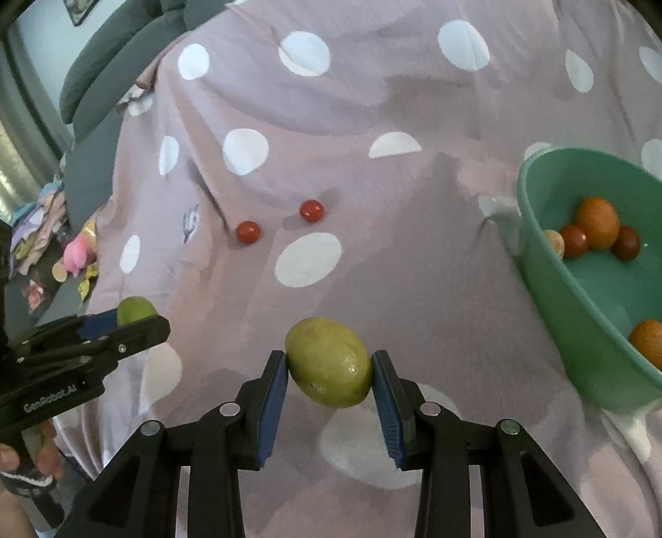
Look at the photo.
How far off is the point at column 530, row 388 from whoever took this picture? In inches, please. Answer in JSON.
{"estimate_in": 3.6}

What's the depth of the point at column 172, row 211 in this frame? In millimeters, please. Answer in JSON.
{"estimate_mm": 355}

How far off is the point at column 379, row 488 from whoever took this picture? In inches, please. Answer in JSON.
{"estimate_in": 4.0}

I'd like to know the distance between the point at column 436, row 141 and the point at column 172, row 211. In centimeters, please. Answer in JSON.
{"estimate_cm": 38.0}

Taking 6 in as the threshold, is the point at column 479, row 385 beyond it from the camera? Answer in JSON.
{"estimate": false}

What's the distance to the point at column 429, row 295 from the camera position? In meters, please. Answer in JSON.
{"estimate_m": 0.174}

